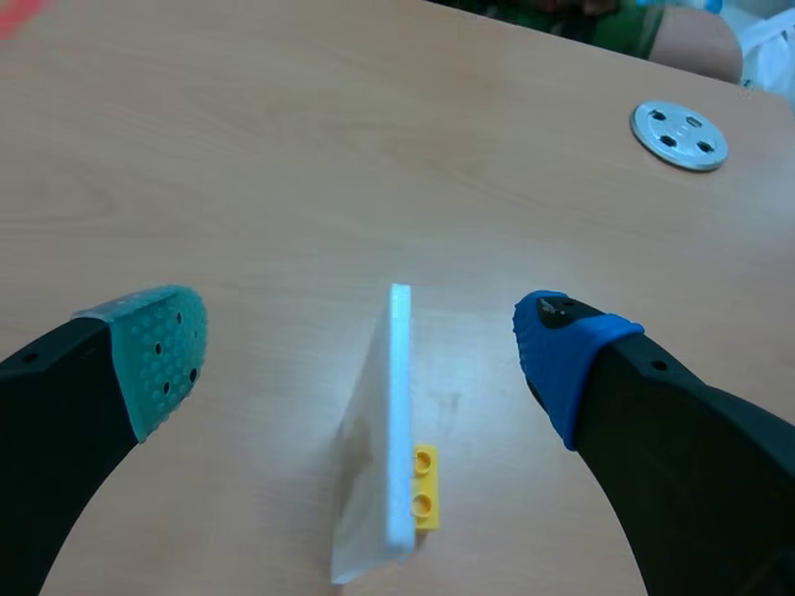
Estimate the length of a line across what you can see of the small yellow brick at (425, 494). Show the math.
Real span ≈ 3.4 cm
Opposite edges: (425, 445), (425, 532)
Span in the image = 532 - 445 = 87 px
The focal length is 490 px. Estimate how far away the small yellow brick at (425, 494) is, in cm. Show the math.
Distance = focal length * real span / span in the image = 490 * 3.4 / 87 = 19.1 cm
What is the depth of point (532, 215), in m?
0.311
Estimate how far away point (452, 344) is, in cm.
25.3
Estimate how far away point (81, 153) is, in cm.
26.7
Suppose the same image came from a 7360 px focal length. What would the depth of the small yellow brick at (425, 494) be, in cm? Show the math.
Distance = focal length * real span / span in the image = 7360 * 3.4 / 87 = 287.6 cm
